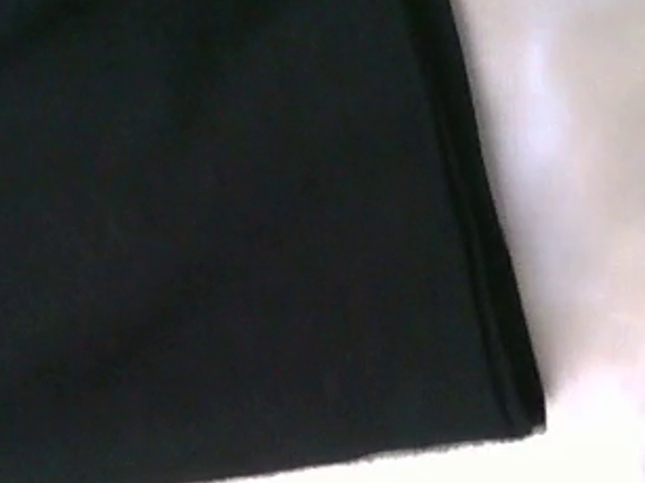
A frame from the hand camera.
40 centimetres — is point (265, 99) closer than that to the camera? Yep
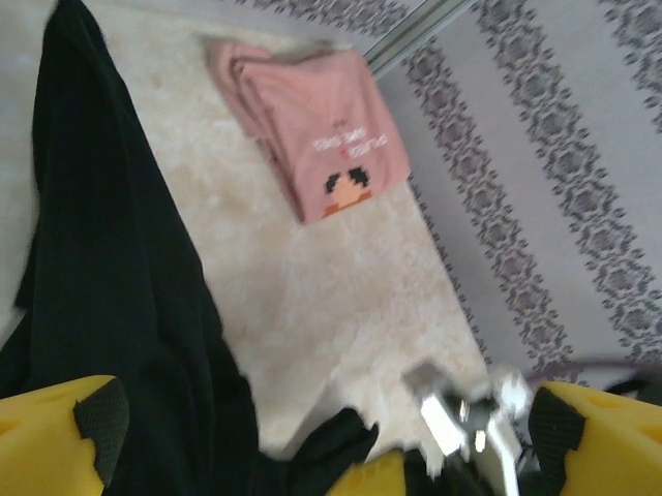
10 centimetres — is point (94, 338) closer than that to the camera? Nope
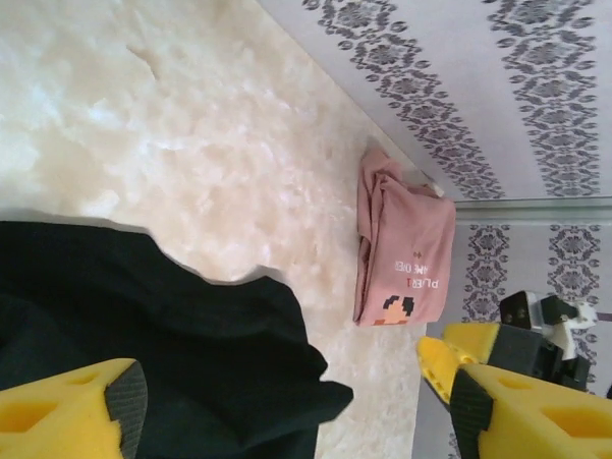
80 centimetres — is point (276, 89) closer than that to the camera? Yep
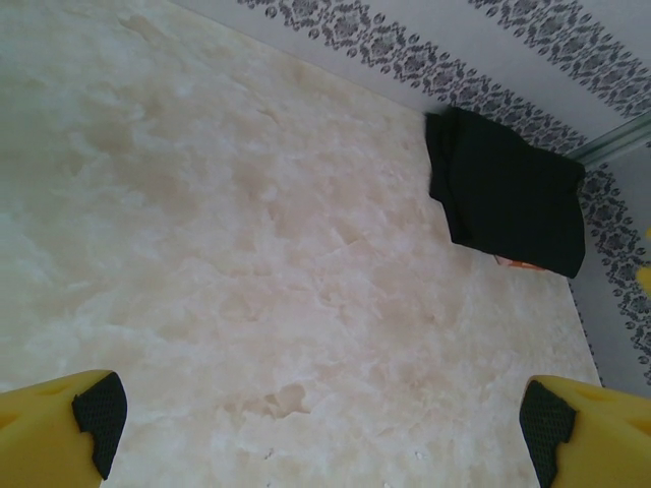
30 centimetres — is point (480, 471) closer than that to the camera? Nope
